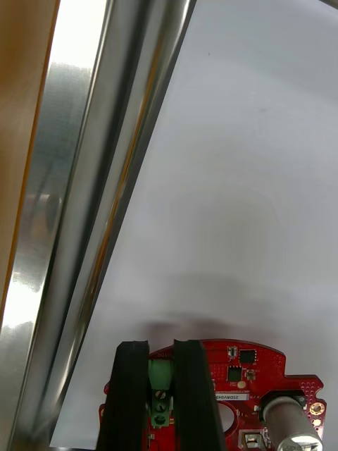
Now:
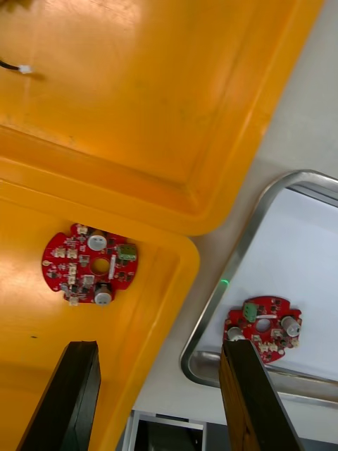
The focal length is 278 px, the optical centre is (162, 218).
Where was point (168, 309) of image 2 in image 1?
out of view
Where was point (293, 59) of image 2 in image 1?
out of view
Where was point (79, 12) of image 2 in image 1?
out of view
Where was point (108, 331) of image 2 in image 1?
out of view
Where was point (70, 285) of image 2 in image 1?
out of view
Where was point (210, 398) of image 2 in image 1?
out of view
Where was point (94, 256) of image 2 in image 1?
out of view
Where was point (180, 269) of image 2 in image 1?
out of view
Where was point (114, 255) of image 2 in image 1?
out of view
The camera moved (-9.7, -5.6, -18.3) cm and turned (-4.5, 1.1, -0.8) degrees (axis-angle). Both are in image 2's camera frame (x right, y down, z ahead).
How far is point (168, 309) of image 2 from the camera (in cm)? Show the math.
In image 1: out of view, so can't triangulate
Depth by eye ≈ 22.7 cm
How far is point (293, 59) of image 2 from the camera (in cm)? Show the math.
In image 1: out of view, so can't triangulate
Depth by eye ≈ 16.4 cm
